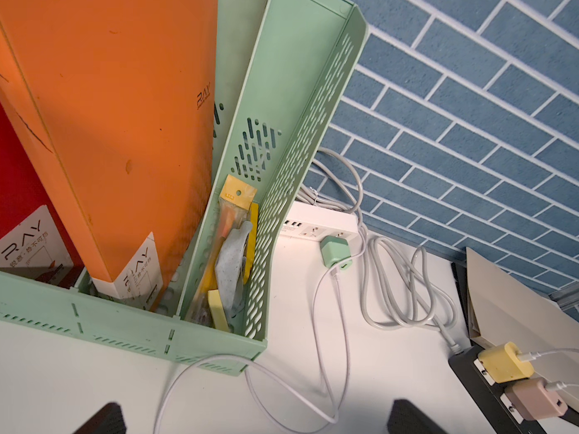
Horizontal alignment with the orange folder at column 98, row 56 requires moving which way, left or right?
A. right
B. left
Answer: B
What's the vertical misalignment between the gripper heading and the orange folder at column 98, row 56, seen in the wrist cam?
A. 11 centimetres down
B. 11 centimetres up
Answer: B
